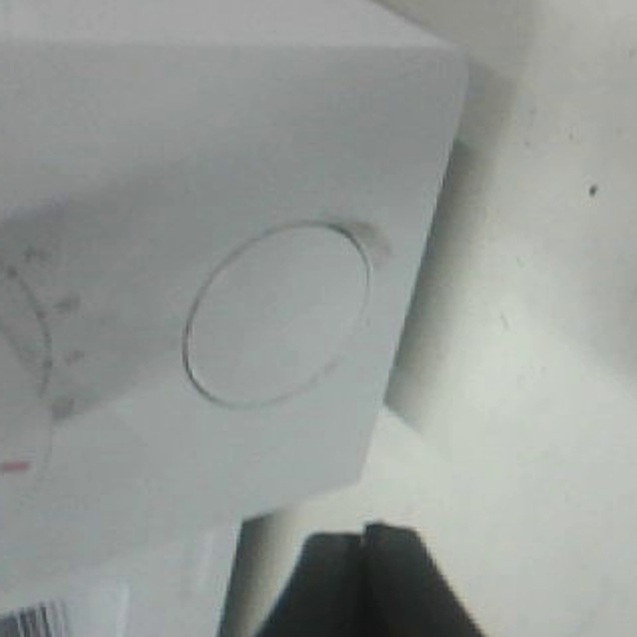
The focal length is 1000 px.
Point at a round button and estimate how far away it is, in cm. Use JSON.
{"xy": [279, 313], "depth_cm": 16.0}
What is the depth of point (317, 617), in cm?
9.3
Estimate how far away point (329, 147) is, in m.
0.15
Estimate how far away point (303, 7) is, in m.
0.15
